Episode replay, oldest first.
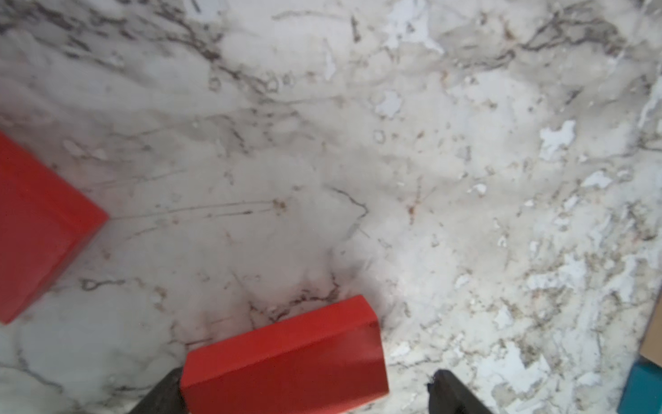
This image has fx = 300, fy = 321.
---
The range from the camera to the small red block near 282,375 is 0.088 m.
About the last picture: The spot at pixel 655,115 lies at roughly 0.129 m from the camera.
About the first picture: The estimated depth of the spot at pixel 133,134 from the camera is 0.078 m.
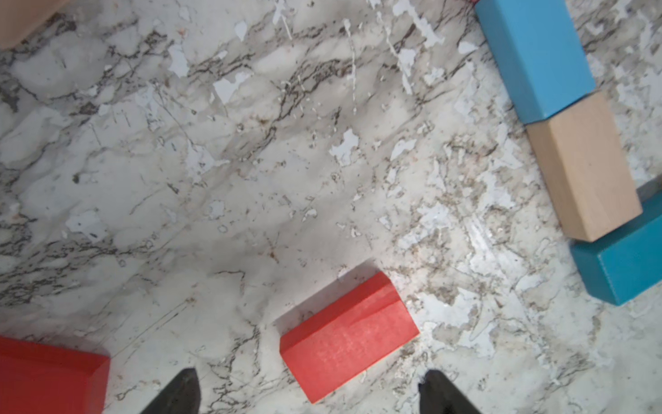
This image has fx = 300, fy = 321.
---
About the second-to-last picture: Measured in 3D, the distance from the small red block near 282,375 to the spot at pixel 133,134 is 0.076 m.
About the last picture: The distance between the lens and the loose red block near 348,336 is 0.141 m.
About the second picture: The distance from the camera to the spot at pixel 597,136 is 0.150 m.
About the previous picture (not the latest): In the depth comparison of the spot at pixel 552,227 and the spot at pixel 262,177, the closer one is the spot at pixel 262,177.
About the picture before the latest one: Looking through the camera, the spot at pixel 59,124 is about 0.072 m away.
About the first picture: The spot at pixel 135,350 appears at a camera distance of 0.091 m.
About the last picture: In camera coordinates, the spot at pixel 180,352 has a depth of 0.146 m.
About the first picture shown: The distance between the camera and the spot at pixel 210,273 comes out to 0.093 m.
